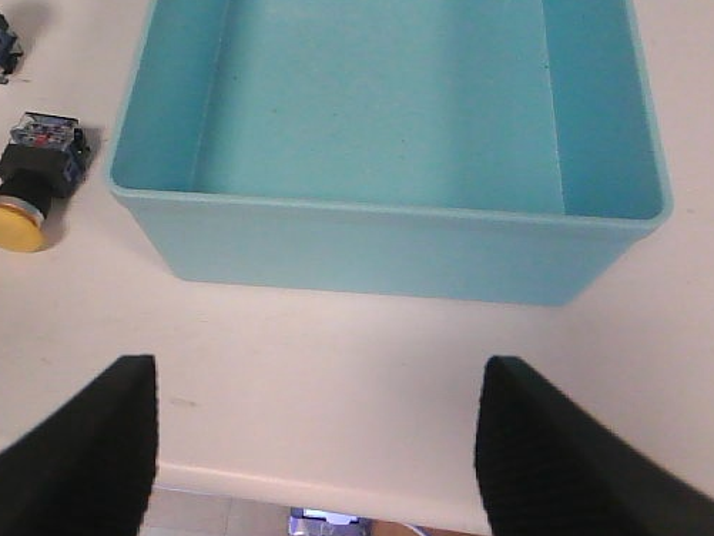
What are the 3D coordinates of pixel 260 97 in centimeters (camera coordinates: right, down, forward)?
(-6.1, -10.8, 43.9)

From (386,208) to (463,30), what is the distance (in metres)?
0.232

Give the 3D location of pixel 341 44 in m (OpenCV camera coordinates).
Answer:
(-0.010, -0.148, 0.461)

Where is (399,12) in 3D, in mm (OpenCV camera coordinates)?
(29, -175, 476)

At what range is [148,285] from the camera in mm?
382

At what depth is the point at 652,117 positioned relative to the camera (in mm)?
312

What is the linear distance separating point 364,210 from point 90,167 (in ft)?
0.684

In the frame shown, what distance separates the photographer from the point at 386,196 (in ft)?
1.342

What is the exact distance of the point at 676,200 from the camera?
0.422 metres

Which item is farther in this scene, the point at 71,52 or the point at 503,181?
the point at 71,52

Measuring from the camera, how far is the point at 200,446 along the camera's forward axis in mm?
346

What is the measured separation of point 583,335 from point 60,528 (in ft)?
1.121

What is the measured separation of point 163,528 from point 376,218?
0.919m

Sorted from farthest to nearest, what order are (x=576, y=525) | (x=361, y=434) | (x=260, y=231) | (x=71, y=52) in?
(x=71, y=52), (x=361, y=434), (x=260, y=231), (x=576, y=525)

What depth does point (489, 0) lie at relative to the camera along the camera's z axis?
48.4 cm

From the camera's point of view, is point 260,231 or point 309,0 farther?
point 309,0

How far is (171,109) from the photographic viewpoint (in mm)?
368

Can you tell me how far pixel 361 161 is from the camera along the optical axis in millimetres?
419

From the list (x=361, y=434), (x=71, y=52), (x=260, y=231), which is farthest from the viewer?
(x=71, y=52)

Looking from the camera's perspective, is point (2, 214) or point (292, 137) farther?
point (292, 137)

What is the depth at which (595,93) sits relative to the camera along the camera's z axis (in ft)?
1.230

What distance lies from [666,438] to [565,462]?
0.308 metres

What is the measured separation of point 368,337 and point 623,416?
132mm
